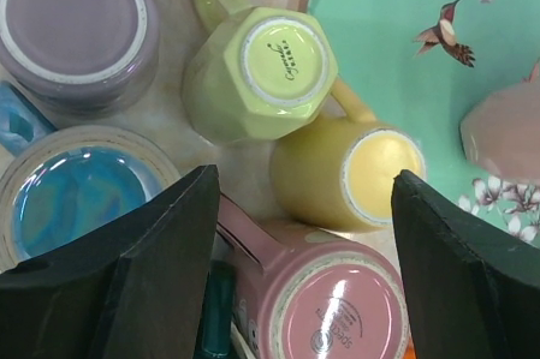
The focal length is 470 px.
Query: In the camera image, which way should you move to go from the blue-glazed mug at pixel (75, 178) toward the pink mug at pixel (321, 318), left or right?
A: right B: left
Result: A
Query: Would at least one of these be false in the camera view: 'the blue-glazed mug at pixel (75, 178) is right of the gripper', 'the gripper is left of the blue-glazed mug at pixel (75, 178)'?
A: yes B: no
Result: A
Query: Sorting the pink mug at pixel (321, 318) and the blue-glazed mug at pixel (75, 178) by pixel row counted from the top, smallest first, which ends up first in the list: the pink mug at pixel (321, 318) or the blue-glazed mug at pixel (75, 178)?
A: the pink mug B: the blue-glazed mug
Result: B
